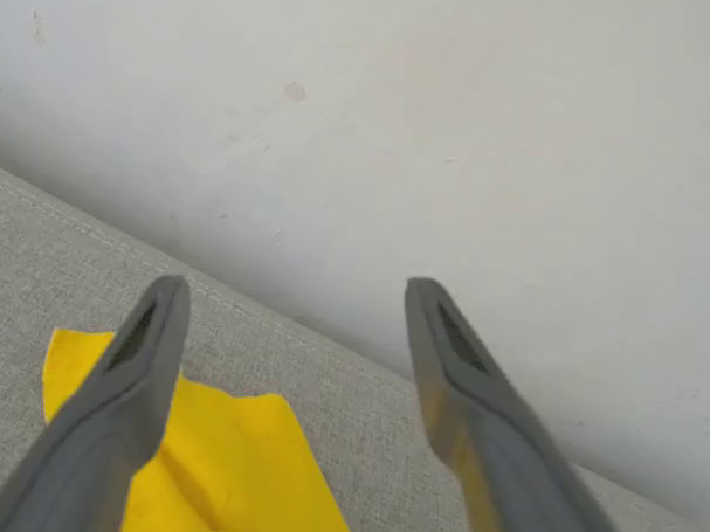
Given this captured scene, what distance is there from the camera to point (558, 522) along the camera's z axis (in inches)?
2.72

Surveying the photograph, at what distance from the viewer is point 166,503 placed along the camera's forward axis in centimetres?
16.1

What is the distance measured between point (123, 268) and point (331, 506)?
0.122 metres

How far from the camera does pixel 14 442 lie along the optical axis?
17.6 cm

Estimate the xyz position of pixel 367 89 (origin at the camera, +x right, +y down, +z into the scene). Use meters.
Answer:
(0.005, -0.072, 0.233)

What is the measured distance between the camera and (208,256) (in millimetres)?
353

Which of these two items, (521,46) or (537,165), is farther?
(537,165)

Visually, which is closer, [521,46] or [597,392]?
[521,46]

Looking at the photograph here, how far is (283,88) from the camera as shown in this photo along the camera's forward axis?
24.3 cm

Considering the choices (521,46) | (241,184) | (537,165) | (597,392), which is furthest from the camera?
(597,392)

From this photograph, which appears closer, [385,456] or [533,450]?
[533,450]

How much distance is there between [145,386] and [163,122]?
8.98 inches

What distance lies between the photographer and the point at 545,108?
0.219 meters

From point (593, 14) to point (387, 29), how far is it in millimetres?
68

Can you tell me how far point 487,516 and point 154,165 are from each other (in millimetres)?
278

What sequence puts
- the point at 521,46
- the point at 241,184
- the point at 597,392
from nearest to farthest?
the point at 521,46 → the point at 241,184 → the point at 597,392

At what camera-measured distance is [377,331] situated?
14.47 inches

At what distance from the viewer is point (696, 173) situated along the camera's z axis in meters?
0.225

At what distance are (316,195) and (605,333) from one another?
16.5cm

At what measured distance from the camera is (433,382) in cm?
9.2

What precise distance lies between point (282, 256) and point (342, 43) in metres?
0.150

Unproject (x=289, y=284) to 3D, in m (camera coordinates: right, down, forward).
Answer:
(-0.041, 0.012, 0.355)

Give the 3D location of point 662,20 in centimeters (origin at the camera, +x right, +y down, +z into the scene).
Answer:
(9.6, -7.7, 18.4)
